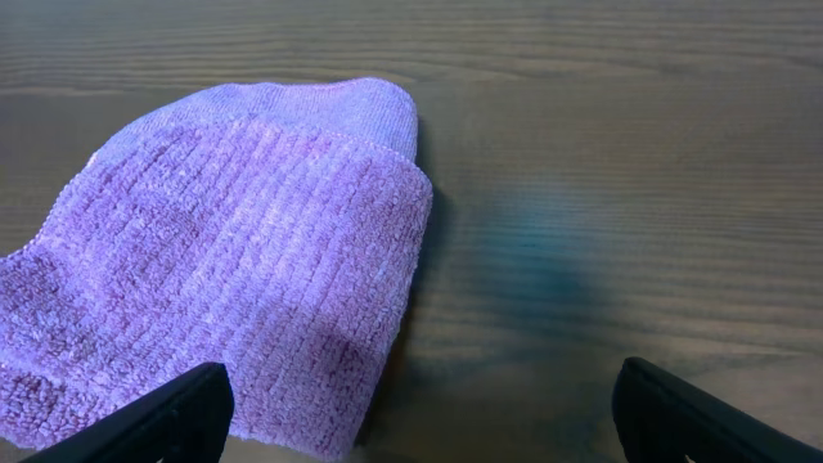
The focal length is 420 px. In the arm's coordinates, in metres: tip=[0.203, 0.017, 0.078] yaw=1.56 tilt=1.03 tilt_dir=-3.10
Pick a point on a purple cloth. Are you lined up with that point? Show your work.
Purple cloth: pixel (221, 251)
Spot straight below the gripper: (428, 431)
Offset right in the picture ≈ -0.078 m
Offset up in the picture ≈ 0.057 m
Picture right, in the arm's axes = (cos(yaw), sin(yaw)) = (cos(1.56), sin(1.56)) = (0.011, 1.000)
Picture up, in the arm's axes = (-sin(yaw), cos(yaw)) = (-1.000, 0.011)
Move = offset right · picture right + offset up · picture up = -0.078 · (0.011, 1.000) + 0.057 · (-1.000, 0.011) = (-0.058, -0.077) m
New position = tip + move = (0.203, 0.017) + (-0.058, -0.077) = (0.145, -0.060) m
Distance to move = √((-0.058)² + (-0.077)²) = 0.096 m
Lined up (within 0.02 m)? 0.096 ≥ 0.02, so no
